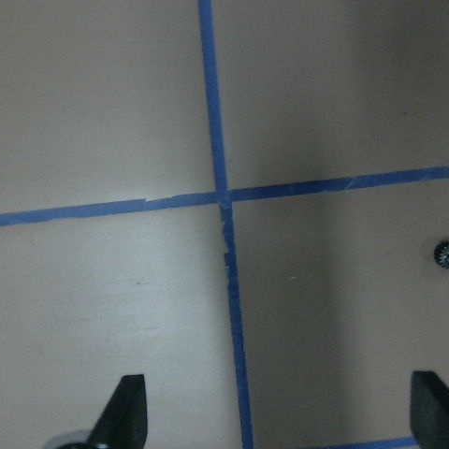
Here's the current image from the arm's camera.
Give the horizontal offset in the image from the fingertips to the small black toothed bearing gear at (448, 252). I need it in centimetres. right 15.7
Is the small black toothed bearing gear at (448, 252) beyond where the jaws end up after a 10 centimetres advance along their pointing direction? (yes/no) yes
